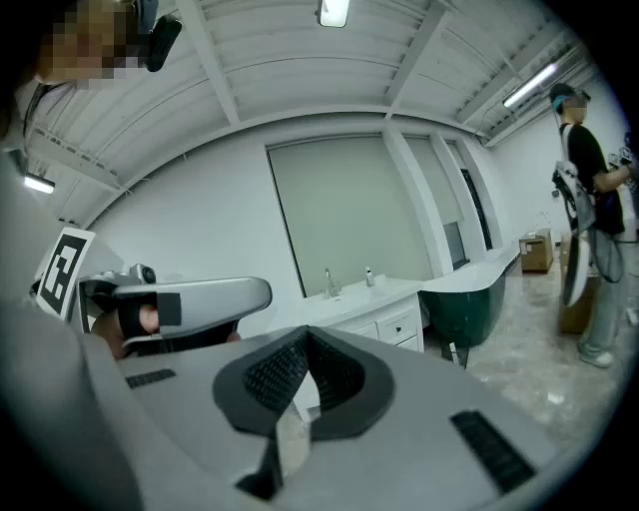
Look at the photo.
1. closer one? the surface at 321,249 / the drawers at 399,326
the drawers at 399,326
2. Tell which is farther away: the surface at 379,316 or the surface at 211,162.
the surface at 211,162
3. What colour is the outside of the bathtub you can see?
Dark green
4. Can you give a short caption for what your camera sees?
Gripper's view of a room with a sink and bathtub
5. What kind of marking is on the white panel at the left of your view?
It has a black-and-white square marker pattern, like a fiducial tag.
